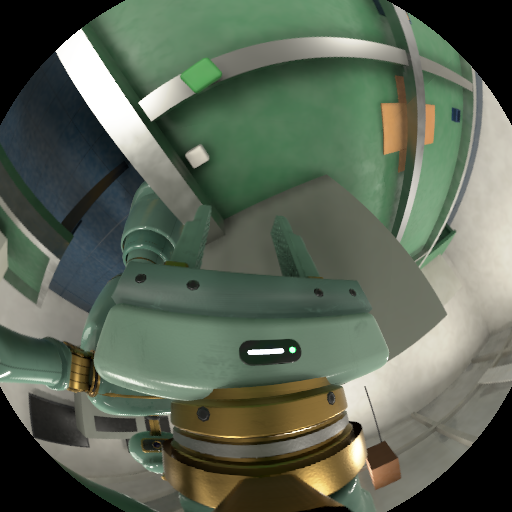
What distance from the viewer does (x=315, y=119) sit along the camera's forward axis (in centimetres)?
22.6

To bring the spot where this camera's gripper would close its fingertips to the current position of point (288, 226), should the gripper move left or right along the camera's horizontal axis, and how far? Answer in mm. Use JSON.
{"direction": "right", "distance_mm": 38}

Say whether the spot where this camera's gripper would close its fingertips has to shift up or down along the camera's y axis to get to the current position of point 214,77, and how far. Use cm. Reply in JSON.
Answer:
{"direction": "up", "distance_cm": 16.5}

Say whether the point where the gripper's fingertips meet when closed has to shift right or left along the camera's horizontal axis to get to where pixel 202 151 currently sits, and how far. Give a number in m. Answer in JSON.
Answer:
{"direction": "left", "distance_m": 0.070}

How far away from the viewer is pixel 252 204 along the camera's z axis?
0.340 m

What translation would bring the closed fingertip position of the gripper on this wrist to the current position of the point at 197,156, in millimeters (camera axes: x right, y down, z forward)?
(-78, -122, 77)

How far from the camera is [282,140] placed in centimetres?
25.1

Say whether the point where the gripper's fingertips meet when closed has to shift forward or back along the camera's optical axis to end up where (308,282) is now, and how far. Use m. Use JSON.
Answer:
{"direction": "back", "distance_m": 0.076}

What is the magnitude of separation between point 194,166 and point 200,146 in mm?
34

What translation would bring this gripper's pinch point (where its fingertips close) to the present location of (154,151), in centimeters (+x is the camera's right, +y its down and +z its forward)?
(-12.6, -11.0, 2.8)

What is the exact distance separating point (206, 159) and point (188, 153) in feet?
0.101

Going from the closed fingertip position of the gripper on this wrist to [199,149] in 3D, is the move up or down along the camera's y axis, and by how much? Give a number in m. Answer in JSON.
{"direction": "up", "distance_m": 0.130}

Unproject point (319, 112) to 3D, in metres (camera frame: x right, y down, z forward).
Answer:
(0.111, -0.251, 0.215)

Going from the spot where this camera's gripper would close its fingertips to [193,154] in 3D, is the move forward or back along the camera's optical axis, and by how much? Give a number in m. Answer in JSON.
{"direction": "forward", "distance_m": 0.073}

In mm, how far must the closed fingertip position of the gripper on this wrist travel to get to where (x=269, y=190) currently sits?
204

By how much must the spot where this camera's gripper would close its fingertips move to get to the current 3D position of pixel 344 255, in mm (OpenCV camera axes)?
(127, 31, 56)

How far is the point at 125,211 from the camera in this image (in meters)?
1.042

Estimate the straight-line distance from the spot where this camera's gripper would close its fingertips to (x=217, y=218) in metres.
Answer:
0.178

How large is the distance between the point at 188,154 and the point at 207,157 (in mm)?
31

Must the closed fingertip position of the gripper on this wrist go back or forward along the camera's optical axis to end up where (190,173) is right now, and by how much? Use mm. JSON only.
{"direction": "forward", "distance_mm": 111}
